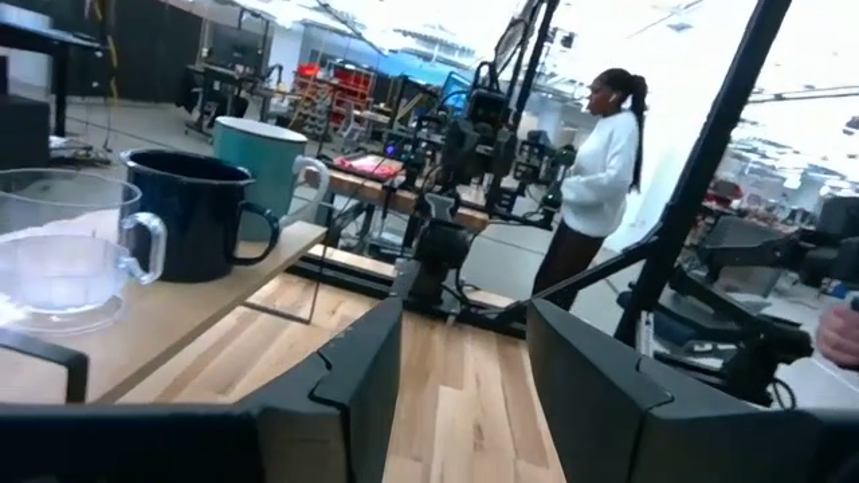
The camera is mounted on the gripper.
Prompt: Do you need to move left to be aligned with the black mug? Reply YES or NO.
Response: YES.

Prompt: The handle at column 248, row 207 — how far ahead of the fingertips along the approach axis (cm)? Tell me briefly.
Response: 26.8 cm.

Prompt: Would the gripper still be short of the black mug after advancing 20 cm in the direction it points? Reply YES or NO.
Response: YES.

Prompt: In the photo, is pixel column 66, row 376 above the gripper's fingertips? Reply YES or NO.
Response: NO.

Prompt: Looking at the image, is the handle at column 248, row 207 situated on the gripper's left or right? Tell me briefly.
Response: Looks like left.

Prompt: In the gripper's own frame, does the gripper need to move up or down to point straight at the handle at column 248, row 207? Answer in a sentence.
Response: It's down.

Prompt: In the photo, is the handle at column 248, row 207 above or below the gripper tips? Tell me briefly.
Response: The handle at column 248, row 207 appears above the gripper tips in the photo.

